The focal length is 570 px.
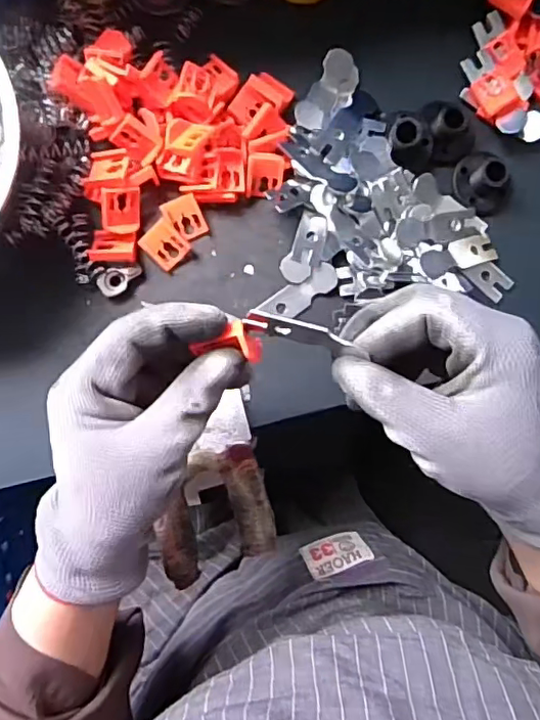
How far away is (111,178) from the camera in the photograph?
0.37 m

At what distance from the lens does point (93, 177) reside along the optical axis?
37.8 cm

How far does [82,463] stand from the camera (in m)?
0.26

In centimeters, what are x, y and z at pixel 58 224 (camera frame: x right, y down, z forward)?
(-14.1, -9.0, 38.3)

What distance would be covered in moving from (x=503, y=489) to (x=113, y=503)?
173 millimetres

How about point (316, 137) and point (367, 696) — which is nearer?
point (367, 696)

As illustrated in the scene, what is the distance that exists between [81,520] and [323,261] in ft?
0.76

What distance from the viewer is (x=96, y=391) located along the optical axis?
0.822 feet

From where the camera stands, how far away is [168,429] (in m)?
0.26

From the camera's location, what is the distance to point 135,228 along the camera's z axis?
15.28 inches

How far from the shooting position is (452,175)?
41.3 cm

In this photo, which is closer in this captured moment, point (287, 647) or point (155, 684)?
point (287, 647)

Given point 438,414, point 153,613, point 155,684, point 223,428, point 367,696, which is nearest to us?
point 438,414

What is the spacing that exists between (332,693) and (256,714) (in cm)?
3.9

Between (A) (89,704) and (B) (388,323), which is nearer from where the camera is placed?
(B) (388,323)

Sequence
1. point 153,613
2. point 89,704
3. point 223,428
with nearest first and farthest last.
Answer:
point 89,704
point 223,428
point 153,613

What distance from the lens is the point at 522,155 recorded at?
0.43 m

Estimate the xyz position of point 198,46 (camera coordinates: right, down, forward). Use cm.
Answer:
(-5.0, -22.0, 40.3)

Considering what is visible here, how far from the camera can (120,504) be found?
25.9 cm

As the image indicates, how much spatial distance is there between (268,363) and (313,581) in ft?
0.65

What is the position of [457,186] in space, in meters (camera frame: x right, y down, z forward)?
(0.135, -0.124, 0.412)

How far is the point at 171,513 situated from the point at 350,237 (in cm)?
21.9

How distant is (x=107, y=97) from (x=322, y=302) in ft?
0.63
